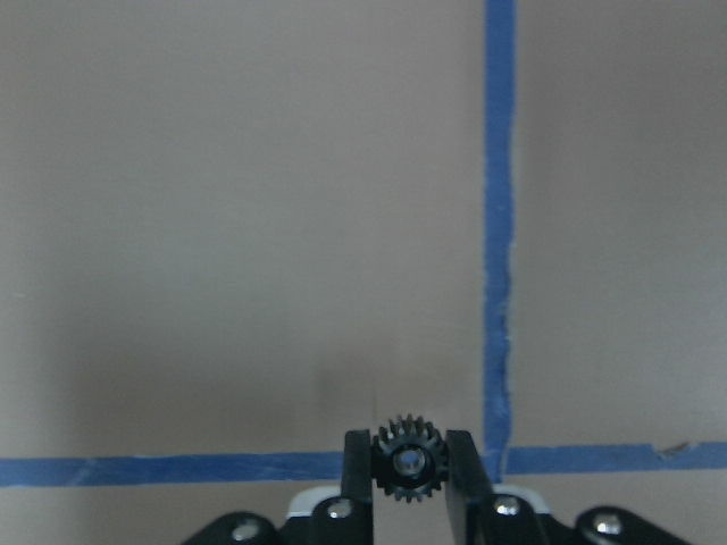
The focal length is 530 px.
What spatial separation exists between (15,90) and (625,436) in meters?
0.242

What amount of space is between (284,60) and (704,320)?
0.566 ft

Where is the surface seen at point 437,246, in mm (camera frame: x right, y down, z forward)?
(25, -10, 182)

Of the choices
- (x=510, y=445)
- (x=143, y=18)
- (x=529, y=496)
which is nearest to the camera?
(x=529, y=496)

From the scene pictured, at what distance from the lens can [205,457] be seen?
0.615 feet

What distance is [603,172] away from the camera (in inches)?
7.13

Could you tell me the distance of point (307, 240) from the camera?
0.591 feet

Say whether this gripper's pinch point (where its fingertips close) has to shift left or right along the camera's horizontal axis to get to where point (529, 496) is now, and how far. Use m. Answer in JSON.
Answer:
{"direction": "right", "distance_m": 0.024}

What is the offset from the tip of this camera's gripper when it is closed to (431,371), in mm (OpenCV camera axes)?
(10, -23, 27)

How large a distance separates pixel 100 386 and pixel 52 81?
0.103m

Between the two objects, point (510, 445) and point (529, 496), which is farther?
point (510, 445)

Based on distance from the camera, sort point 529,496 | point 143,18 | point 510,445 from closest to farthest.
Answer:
point 529,496, point 143,18, point 510,445

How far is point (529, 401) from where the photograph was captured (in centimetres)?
18.9

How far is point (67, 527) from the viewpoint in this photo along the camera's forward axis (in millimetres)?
189

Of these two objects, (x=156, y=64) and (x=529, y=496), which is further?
(x=156, y=64)

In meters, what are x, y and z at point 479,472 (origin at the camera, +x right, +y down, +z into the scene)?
(0.028, 0.049, 0.129)

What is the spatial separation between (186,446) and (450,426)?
0.094 metres

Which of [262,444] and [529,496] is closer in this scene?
[529,496]

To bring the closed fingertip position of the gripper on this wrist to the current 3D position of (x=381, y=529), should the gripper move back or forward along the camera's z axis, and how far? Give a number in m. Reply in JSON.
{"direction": "back", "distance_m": 0.054}

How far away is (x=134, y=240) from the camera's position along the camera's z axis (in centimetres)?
17.8

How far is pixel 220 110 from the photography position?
174mm

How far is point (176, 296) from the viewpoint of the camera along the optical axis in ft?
0.593

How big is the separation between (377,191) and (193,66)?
7.3cm

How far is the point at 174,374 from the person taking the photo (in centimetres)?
18.4

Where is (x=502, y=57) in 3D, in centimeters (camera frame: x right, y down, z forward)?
(4.5, -7.3, 17.6)

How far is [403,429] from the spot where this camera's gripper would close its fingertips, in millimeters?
15
